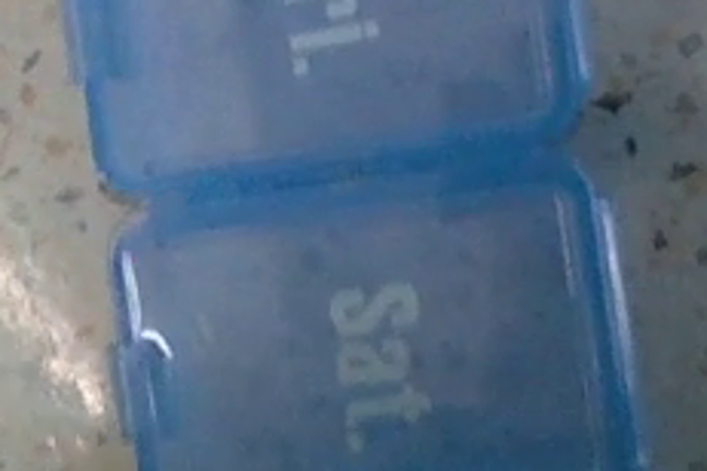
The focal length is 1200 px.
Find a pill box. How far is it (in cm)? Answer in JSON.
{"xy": [381, 359], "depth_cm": 9.6}
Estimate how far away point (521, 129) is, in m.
0.095
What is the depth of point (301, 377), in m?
0.096
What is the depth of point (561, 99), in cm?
9.5
